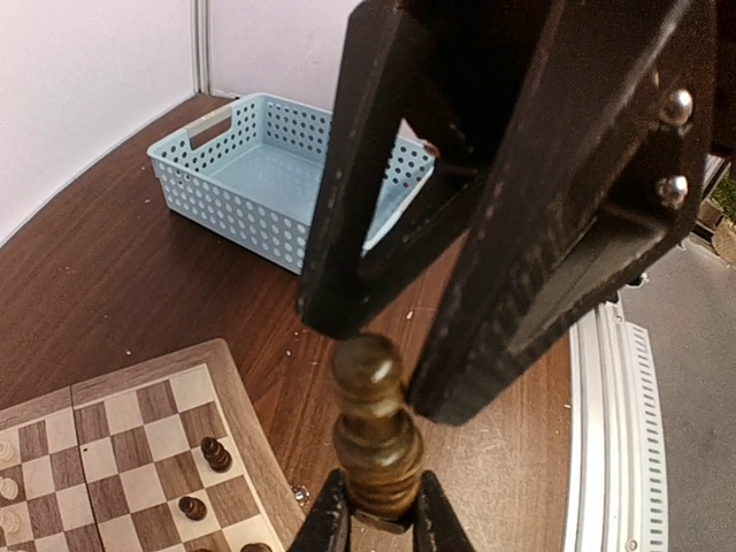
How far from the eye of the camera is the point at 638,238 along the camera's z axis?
7.0 centimetres

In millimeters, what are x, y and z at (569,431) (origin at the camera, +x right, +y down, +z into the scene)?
(182, 137, 321)

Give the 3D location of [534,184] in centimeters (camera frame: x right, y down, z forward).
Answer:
(2.0, -1.3, 4.6)

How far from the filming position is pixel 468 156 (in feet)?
0.332

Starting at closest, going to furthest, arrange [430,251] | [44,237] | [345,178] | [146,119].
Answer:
[345,178] < [430,251] < [44,237] < [146,119]

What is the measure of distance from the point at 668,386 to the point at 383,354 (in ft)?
1.573

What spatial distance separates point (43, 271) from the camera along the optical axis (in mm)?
330

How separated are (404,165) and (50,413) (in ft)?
1.520

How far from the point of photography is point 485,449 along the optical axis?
0.301 m

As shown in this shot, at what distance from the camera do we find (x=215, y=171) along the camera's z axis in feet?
1.571

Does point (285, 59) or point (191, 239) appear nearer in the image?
point (191, 239)

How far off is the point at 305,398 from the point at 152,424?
0.413 ft

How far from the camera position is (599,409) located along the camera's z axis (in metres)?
0.339

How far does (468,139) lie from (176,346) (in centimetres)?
31.3

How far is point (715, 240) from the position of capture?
637 mm

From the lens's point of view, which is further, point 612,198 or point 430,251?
point 430,251

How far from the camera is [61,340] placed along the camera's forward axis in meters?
0.287

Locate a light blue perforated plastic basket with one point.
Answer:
(265, 196)
